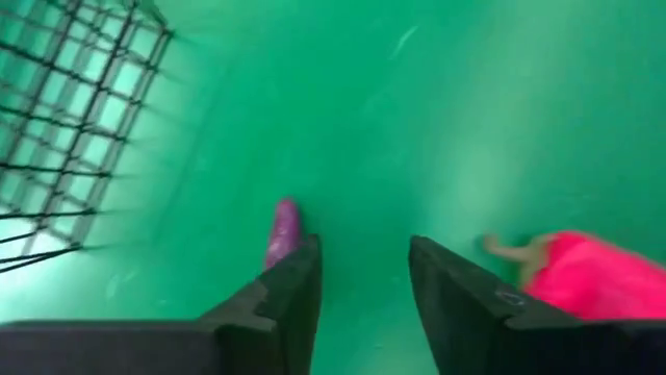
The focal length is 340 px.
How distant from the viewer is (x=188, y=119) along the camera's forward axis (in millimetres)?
198

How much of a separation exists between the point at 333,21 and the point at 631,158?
0.528 feet

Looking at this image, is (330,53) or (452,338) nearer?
(452,338)

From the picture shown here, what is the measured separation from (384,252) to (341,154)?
55 mm

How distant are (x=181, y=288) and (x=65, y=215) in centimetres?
9.0

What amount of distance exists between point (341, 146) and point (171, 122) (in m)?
0.10

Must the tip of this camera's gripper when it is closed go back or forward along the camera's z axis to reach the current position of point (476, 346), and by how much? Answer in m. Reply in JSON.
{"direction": "back", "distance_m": 0.045}

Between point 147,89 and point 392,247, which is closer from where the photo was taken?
point 392,247

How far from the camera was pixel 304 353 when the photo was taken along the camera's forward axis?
0.255 feet

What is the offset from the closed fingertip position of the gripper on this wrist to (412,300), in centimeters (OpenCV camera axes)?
(2.7, 3.4, 5.3)

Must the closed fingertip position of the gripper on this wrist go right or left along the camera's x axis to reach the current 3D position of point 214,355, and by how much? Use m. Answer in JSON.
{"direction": "left", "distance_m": 0.023}

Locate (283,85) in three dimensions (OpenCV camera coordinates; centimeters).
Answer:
(-2.9, -5.9, 18.9)

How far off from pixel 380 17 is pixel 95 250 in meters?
0.21

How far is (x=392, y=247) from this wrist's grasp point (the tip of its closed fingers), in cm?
6.1

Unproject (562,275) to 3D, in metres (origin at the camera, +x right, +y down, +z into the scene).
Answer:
(0.086, 0.032, 0.127)

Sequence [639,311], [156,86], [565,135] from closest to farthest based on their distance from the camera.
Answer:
[639,311], [565,135], [156,86]

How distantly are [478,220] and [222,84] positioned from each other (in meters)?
0.16

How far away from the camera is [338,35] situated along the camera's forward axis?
18.6 centimetres

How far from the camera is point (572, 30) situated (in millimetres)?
162

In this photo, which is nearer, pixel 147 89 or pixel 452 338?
pixel 452 338

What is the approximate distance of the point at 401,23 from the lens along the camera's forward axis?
7.07 inches

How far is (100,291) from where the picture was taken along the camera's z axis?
0.639ft

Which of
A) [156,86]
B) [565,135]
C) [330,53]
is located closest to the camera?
[565,135]

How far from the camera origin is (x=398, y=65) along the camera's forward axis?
0.18 metres

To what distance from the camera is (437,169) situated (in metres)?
0.17

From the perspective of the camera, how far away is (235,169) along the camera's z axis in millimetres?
188

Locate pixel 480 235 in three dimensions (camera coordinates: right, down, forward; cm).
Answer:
(6.8, 2.1, 15.9)
